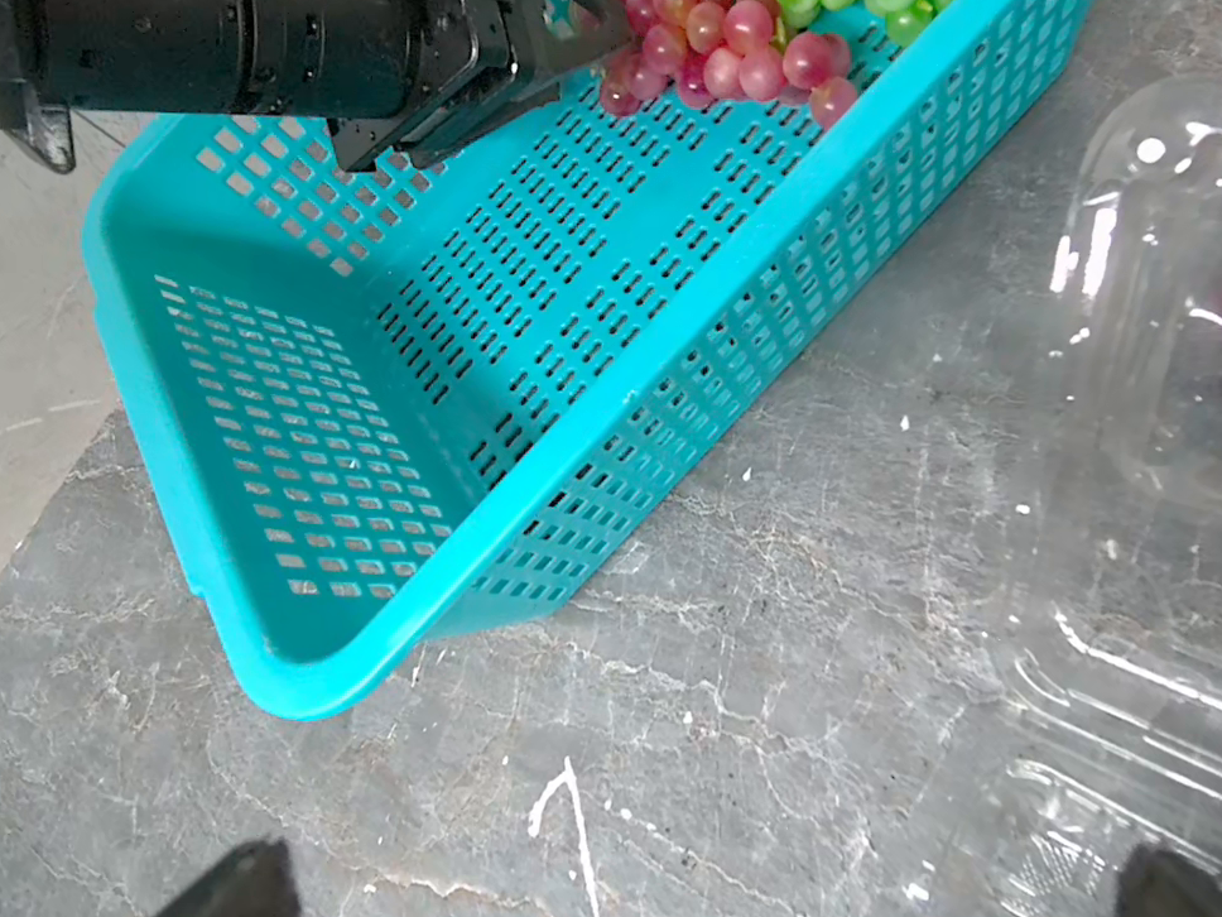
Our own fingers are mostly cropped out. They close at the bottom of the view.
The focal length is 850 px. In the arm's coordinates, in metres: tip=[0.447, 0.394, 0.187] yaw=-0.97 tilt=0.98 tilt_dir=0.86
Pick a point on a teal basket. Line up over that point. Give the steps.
Teal basket: at (428, 371)
Going straight down, the gripper lands at: (936, 877)
Offset right in the picture ~ -0.199 m
Offset up in the picture ~ 0.181 m
Picture right, in the arm's axes = (cos(yaw), sin(yaw)) = (cos(-0.97), sin(-0.97)) = (0.565, -0.825)
Picture up, in the arm's axes = (-sin(yaw), cos(yaw)) = (0.825, 0.565)
Move = offset right * picture right + offset up * picture up = -0.199 * (0.565, -0.825) + 0.181 * (0.825, 0.565) = (0.037, 0.266) m
Target = tip + move = (0.447, 0.394) + (0.037, 0.266) = (0.484, 0.660) m
Distance to move = sqrt(0.037**2 + 0.266**2) = 0.269 m
Lined up already (within 0.02 m)? 0.269 >= 0.02, so no
